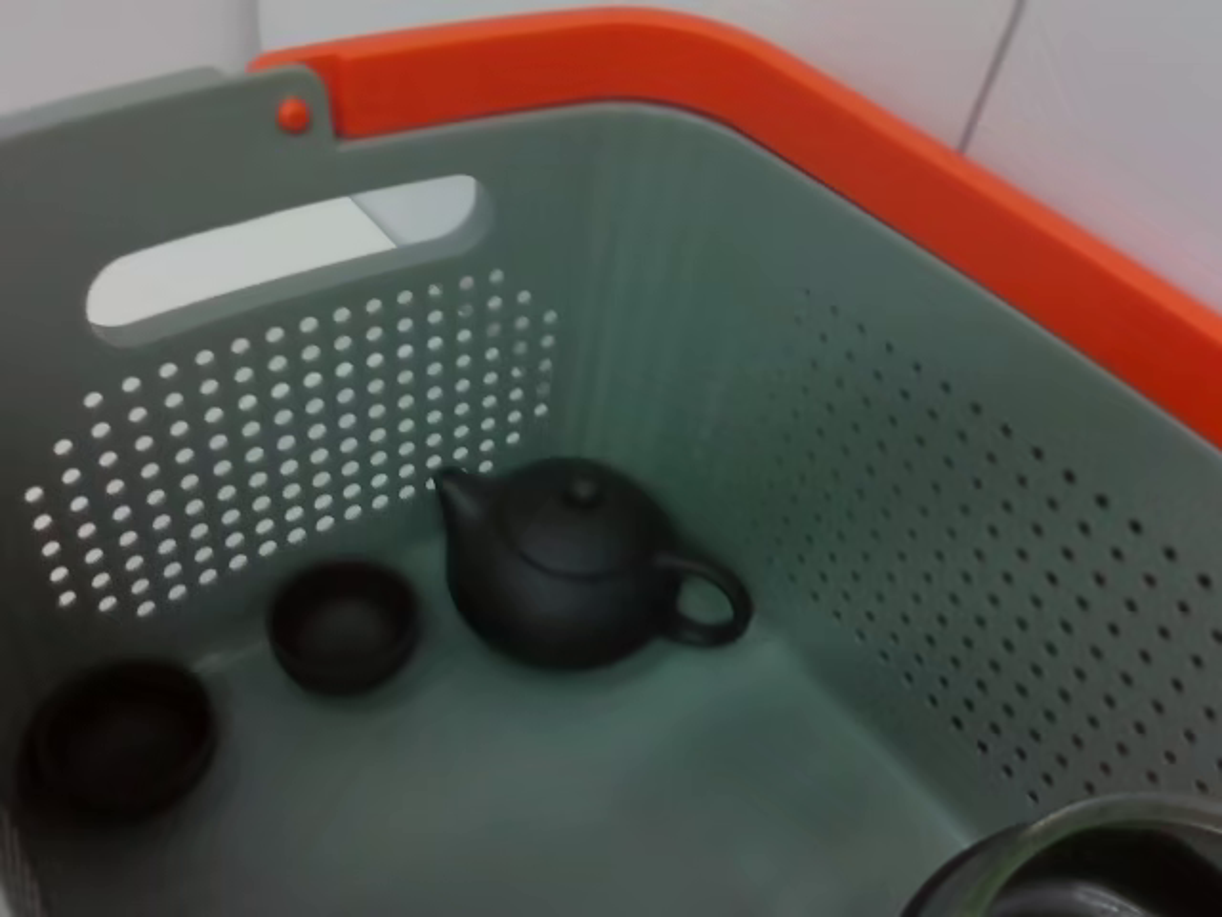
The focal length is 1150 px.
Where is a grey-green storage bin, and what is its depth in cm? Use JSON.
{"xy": [930, 415], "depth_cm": 32.4}
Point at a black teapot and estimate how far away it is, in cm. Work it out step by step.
Position in the image: (566, 564)
Opposite edges: (586, 461), (604, 661)
Size in pixels = sqrt((604 - 586)^2 + (661 - 461)^2) = 201 px
Actual size: about 7.1 cm
Depth = focal length * actual size / size in pixels = 1150 * 7.1 / 201 = 40.6 cm
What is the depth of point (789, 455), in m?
0.38
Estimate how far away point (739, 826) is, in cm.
36.8
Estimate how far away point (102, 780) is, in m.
0.34
